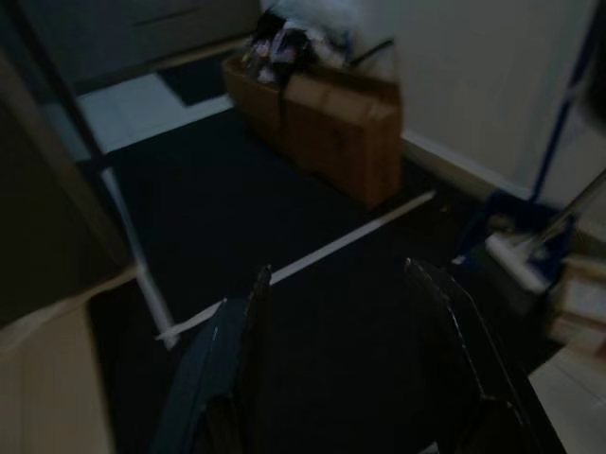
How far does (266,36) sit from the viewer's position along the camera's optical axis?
4.651ft

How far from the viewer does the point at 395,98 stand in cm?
110.1

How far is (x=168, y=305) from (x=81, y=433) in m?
0.33

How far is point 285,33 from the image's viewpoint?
1.30 m

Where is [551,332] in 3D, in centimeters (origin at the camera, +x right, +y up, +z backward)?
(54.5, -23.9, -86.3)

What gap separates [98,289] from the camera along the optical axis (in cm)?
112.2

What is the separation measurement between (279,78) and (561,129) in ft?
2.80

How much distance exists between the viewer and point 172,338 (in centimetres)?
97.0

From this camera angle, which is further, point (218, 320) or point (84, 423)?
point (84, 423)

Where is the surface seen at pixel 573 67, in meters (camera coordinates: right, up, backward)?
(0.572, 0.341, -0.833)

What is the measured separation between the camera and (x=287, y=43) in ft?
4.27

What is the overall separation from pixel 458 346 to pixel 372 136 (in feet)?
3.40

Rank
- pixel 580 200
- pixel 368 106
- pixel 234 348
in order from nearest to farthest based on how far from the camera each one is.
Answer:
pixel 234 348
pixel 580 200
pixel 368 106

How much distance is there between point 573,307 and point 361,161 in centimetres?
62.8

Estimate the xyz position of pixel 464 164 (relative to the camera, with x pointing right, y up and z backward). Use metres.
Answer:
(0.493, 0.194, -1.217)

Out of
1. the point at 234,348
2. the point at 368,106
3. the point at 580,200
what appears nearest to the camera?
the point at 234,348

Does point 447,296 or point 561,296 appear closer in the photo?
point 447,296

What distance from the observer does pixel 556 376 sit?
0.81 meters

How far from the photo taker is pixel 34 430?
33.43 inches

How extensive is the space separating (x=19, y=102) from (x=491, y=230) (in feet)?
3.97

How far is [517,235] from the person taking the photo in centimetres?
104.9

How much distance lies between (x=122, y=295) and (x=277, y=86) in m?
0.83

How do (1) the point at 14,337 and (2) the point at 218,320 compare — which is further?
(1) the point at 14,337
